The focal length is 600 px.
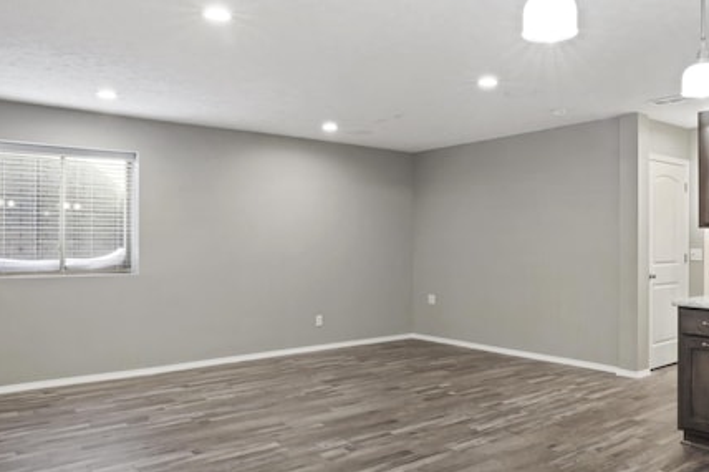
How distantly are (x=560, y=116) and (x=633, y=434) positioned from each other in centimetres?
316

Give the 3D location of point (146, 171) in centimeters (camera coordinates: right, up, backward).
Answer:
(-207, 66, -630)

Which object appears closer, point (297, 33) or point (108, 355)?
point (297, 33)

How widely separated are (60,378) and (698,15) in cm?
587

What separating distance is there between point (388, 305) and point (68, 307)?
377 cm

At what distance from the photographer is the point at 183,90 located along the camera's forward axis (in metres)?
5.06

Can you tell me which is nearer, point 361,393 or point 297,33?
point 297,33

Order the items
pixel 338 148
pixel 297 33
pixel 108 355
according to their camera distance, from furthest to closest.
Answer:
pixel 338 148 > pixel 108 355 > pixel 297 33

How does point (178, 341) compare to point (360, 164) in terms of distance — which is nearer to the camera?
point (178, 341)

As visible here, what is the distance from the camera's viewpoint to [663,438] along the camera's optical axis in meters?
3.88

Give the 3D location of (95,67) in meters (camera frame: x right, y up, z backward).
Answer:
(-1.81, 1.20, -4.43)

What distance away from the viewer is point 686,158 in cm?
621

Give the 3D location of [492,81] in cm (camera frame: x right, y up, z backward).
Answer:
(109, 121, -461)

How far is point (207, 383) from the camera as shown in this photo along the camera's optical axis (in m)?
5.77

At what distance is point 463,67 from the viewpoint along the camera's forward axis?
421 cm

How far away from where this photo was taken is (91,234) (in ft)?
20.2

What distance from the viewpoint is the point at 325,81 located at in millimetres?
4720

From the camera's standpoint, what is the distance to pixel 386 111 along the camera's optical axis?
226 inches

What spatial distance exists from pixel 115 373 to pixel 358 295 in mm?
2929

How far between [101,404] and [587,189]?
16.0 ft

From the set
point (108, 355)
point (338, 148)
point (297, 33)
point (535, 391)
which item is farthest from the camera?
point (338, 148)

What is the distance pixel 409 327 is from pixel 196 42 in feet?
17.6

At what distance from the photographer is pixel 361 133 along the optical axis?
22.6 feet
